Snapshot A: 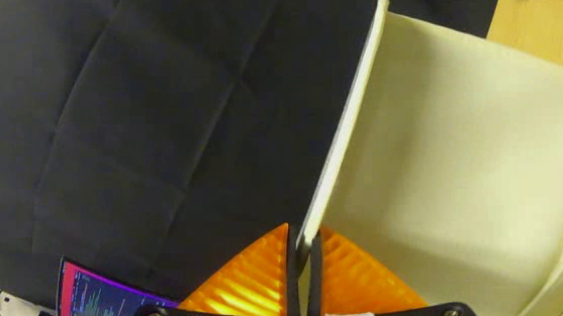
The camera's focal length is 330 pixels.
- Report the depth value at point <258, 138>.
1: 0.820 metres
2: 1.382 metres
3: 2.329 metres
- 1: 0.820 metres
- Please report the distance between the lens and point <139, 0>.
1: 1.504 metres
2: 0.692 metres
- 2: 0.692 metres
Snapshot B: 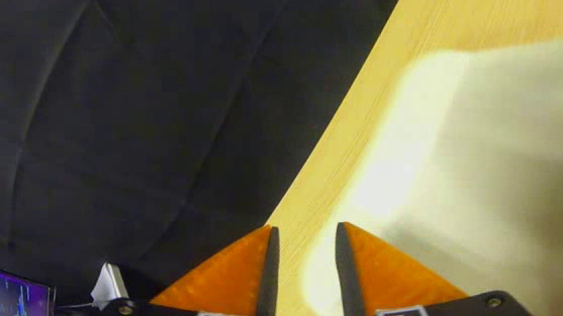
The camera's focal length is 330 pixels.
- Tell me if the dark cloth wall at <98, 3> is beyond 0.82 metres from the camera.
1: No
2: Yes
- 1: No
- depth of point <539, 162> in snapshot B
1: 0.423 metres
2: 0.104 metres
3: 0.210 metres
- 3: 0.210 metres
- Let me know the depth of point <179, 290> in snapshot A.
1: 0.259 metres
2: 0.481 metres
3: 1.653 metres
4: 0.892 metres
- 4: 0.892 metres
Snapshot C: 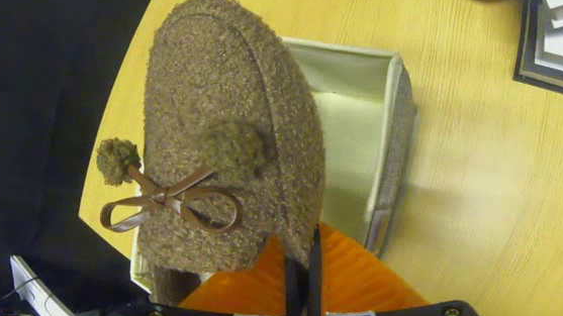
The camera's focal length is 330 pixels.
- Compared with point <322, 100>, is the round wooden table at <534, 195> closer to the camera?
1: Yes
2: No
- 1: Yes
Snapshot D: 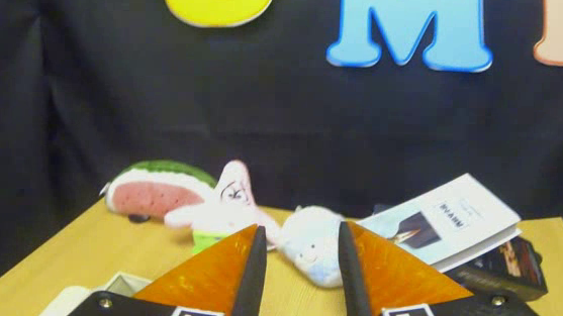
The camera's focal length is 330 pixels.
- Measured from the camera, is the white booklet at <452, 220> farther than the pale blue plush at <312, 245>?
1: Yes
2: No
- 2: No
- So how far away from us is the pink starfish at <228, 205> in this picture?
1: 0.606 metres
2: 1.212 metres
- 1: 0.606 metres
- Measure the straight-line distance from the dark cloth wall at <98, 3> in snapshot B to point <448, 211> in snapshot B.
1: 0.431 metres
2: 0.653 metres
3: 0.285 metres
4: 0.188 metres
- 2: 0.653 metres
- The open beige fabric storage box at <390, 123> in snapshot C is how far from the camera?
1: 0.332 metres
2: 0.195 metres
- 2: 0.195 metres
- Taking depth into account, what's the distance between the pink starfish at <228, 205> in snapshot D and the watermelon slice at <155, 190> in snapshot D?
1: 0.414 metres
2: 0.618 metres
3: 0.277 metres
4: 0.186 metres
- 4: 0.186 metres
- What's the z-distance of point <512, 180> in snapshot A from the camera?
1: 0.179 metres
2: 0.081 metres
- 1: 0.179 metres
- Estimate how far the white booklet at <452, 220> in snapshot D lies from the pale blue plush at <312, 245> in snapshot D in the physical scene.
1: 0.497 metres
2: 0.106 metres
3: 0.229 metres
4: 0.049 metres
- 3: 0.229 metres
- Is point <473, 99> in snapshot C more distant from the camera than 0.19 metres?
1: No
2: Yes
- 2: Yes
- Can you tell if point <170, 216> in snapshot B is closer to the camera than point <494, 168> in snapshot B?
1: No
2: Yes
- 1: No
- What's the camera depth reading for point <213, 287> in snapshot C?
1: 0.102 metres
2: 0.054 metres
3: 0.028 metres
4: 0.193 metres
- 1: 0.102 metres
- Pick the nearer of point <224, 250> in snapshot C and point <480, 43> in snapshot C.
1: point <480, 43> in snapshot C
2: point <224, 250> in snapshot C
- 2: point <224, 250> in snapshot C
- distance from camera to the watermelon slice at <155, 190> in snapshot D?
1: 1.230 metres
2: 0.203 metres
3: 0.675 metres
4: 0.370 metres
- 3: 0.675 metres
